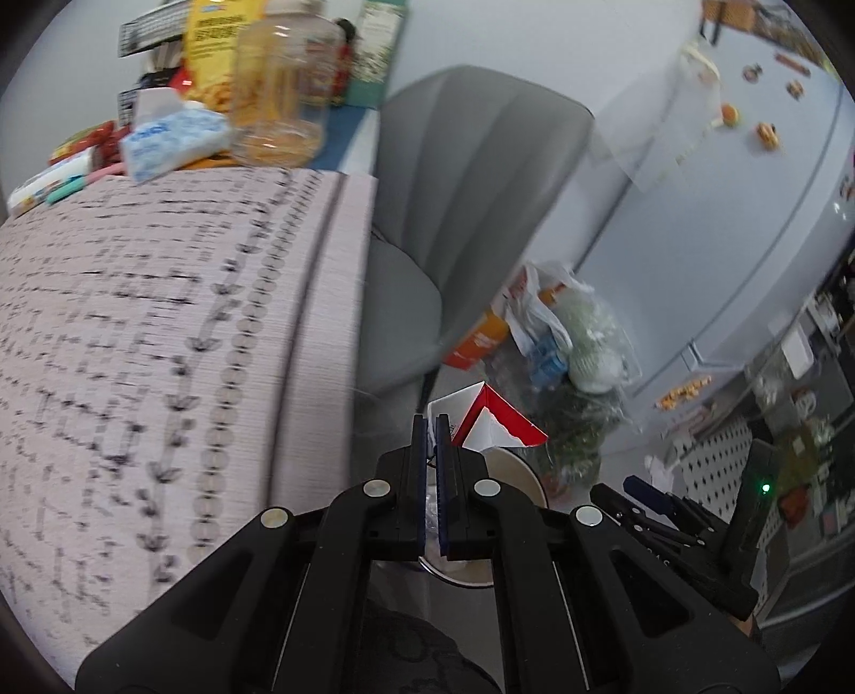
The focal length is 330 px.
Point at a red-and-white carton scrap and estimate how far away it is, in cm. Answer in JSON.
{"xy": [482, 420], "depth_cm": 14.3}
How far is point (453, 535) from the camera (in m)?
0.07
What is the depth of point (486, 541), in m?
0.07
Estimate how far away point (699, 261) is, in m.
0.56
